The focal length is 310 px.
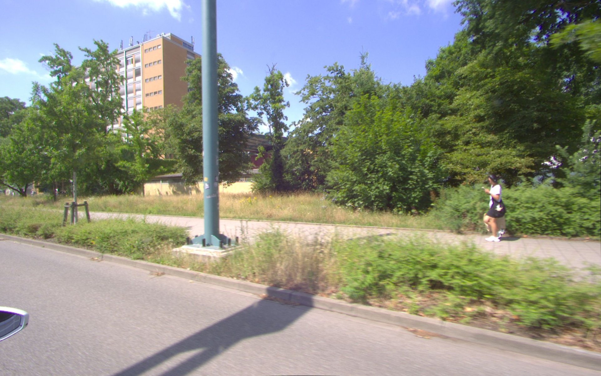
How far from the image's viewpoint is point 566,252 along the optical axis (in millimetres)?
6485

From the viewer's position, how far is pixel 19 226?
11.0 metres

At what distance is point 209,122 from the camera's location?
257 inches

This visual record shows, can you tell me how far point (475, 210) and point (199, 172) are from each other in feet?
63.2

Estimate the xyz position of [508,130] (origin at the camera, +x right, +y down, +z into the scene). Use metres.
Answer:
(10.92, -3.18, 16.14)

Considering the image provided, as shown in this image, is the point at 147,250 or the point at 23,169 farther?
the point at 23,169

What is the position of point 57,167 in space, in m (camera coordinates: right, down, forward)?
(-23.64, -2.43, 29.84)

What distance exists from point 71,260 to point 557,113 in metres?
23.0

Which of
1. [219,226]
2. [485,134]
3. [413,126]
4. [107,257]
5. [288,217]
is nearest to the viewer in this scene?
[219,226]

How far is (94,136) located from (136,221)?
3.58m

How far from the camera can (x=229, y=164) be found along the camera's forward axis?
883 inches

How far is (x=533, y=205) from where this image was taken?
27.3 ft

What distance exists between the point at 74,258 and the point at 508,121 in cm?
1981

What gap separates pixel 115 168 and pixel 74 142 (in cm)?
2383

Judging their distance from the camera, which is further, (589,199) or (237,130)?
(237,130)

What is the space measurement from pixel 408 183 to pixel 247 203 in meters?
7.73

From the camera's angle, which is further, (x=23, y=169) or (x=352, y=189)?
(x=23, y=169)

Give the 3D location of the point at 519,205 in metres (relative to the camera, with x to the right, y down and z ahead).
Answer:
(6.26, 0.33, 8.81)

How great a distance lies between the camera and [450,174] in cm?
1819

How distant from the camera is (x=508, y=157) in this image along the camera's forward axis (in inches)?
616

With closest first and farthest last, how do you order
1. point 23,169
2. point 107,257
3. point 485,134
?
point 107,257 → point 485,134 → point 23,169

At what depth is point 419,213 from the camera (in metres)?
13.1

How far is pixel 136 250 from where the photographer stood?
23.2 ft
